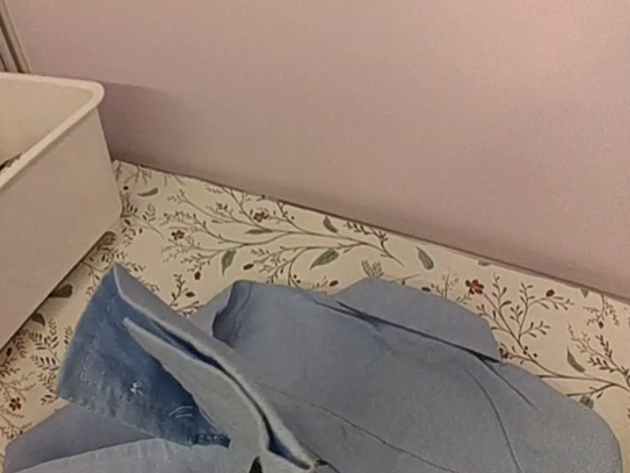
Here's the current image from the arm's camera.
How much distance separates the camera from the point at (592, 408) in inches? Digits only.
13.0

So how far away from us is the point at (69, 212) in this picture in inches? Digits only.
15.8

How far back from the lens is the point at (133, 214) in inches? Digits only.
20.4

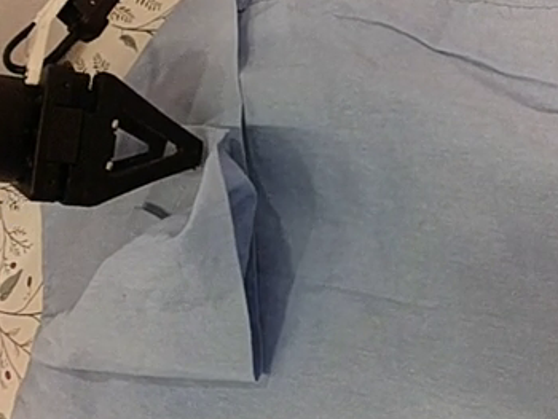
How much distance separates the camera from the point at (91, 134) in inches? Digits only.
10.0

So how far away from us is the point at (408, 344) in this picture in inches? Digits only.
9.2

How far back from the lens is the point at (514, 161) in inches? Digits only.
9.1

